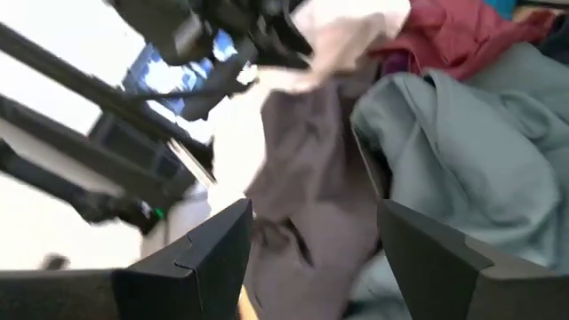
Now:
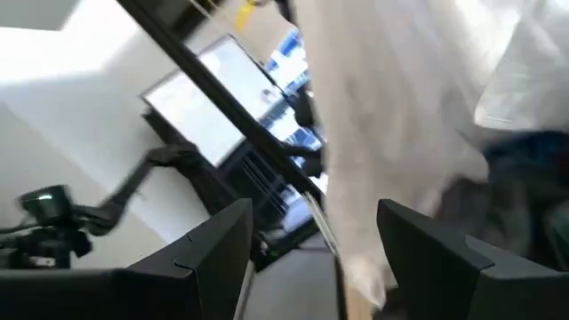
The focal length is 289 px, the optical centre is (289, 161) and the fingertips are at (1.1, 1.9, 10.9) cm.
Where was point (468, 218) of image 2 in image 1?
[291, 132]
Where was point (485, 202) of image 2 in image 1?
[306, 112]
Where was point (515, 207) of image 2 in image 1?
[327, 113]
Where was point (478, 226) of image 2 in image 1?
[300, 138]
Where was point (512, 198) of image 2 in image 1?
[325, 103]
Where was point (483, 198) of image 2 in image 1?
[303, 109]
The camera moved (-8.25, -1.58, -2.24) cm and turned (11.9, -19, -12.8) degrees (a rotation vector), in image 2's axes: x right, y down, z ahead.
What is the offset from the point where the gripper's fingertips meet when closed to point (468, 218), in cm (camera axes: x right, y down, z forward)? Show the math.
Same point in image 1: (291, 132)
Lens distortion: small
With the camera's turn undone = (291, 132) rotated by (-11.9, 19, 12.8) degrees = (390, 205)
Shift in x = 390 - 468 = -78 px
Pixels from centre = 390 - 289 = 101 px
Depth = (focal length * move right - pixels from centre * move ahead) / shift = (289 * (-8.25) - 101 * (-2.24)) / (-78) = (-2384.25 - (-226.24)) / (-78) = -2158.01 / (-78) = 27.7 cm
Right of the camera = (x - centre x) * depth / focal length = (468 - 289) * 27.7 / 289 = 17.2 cm
Down from the camera = (y - centre y) * depth / focal length = (218 - 161) * 27.7 / 289 = 5.5 cm
From the fingertips = (right, down, depth) - fingertips = (17.2, 5.5, 27.7) - (1.1, 1.9, 10.9) = (16.1, 3.6, 16.8) cm
Would the fingertips close on that exact spot? no
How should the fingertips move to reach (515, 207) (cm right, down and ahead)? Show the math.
Same point in image 1: (327, 113)
Lens distortion: small
With the camera's turn undone = (327, 113) rotated by (-11.9, 19, 12.8) degrees = (436, 194)
Shift in x = 436 - 515 = -79 px
Pixels from centre = 436 - 289 = 147 px
Depth = (focal length * move right - pixels from centre * move ahead) / shift = (289 * (-8.25) - 147 * (-2.24)) / (-79) = (-2384.25 - (-329.28)) / (-79) = -2054.97 / (-79) = 26.0 cm
Right of the camera: about 20.6 cm
Down from the camera: about 4.2 cm
From the fingertips = (right, down, depth) - fingertips = (20.6, 4.2, 26.0) - (1.1, 1.9, 10.9) = (19.5, 2.3, 15.1) cm
Would the fingertips close on that exact spot? no
